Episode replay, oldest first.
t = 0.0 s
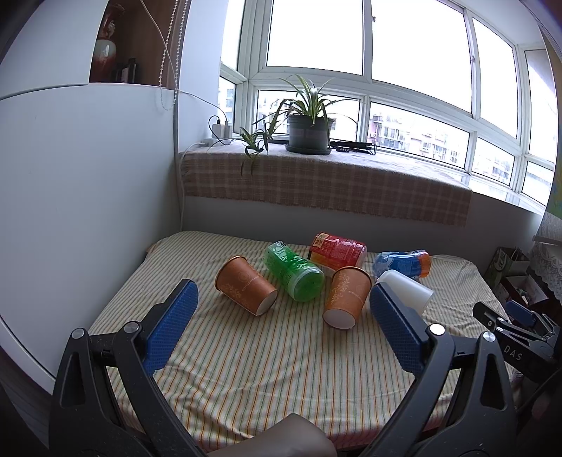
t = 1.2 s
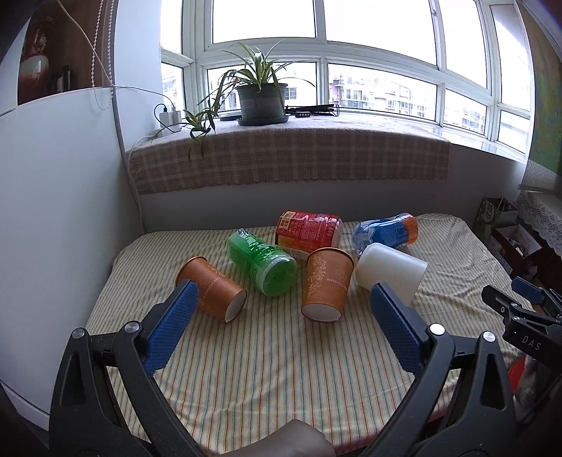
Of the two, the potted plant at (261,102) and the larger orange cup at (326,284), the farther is the potted plant.
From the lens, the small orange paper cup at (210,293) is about 24.6cm away.
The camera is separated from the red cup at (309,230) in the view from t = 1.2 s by 31.9cm.
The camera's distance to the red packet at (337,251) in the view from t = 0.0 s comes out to 36.6cm.
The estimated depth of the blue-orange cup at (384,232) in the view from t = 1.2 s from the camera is 33.0cm.
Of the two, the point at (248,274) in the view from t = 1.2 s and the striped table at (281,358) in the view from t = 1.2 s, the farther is the point at (248,274) in the view from t = 1.2 s.
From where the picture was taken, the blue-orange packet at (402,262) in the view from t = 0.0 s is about 36.0cm away.
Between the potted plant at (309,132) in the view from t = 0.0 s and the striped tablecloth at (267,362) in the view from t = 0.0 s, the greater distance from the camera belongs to the potted plant.
